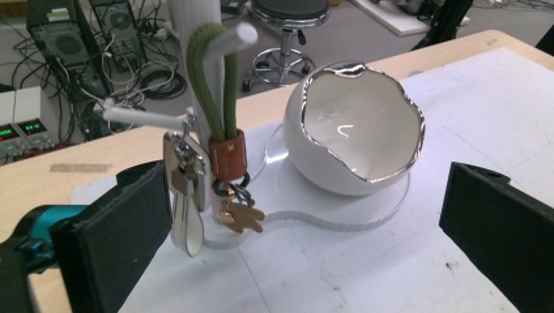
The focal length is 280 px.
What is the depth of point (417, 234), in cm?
29.0
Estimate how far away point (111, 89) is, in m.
1.374
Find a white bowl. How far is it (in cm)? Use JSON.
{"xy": [354, 120], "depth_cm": 32.7}
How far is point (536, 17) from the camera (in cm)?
223.7
